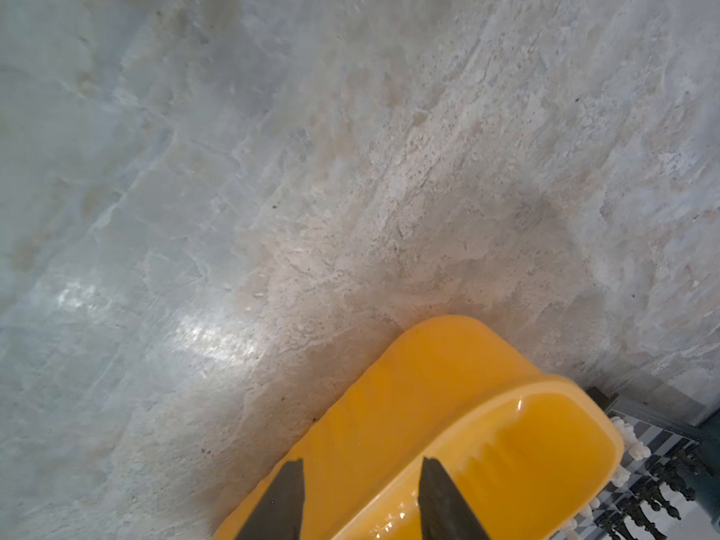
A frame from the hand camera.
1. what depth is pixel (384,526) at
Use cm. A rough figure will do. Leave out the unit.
28
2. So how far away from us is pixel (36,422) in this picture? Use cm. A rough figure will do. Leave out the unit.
15
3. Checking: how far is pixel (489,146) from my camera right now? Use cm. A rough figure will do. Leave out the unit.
16
